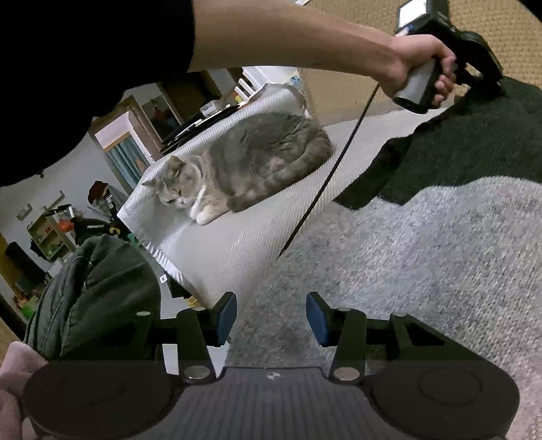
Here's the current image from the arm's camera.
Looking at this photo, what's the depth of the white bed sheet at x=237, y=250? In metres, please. 0.39 m
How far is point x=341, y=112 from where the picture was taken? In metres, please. 0.70 m
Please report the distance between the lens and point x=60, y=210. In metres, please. 2.85 m
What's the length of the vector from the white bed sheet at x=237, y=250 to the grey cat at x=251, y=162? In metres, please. 0.19 m
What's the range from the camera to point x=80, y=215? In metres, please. 3.20 m
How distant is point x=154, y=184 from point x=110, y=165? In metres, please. 3.89 m
